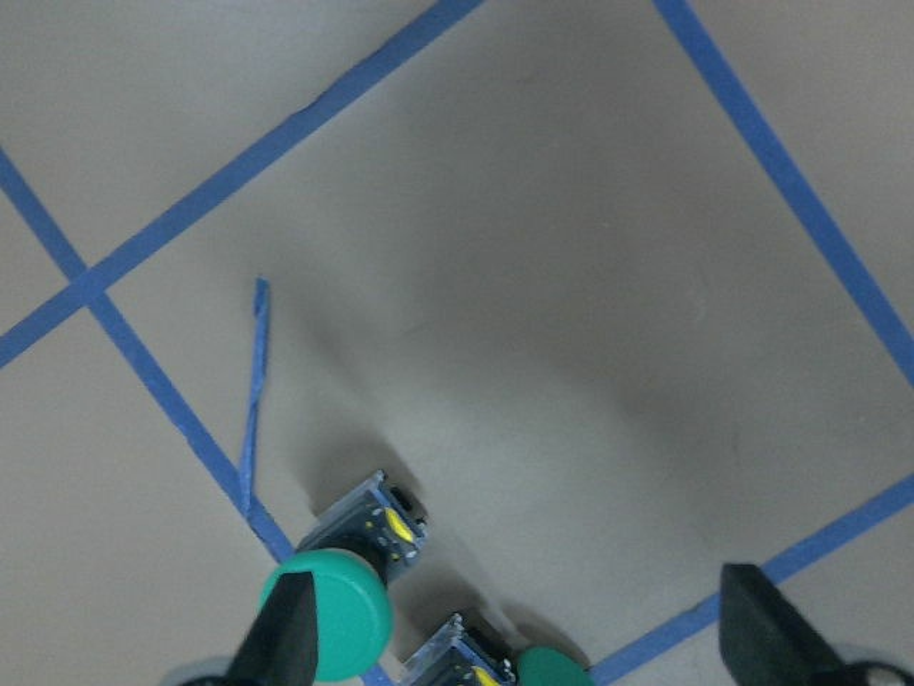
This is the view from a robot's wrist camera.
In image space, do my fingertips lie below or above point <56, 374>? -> Below
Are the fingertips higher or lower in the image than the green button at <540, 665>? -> Higher
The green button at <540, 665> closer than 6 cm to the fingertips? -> No
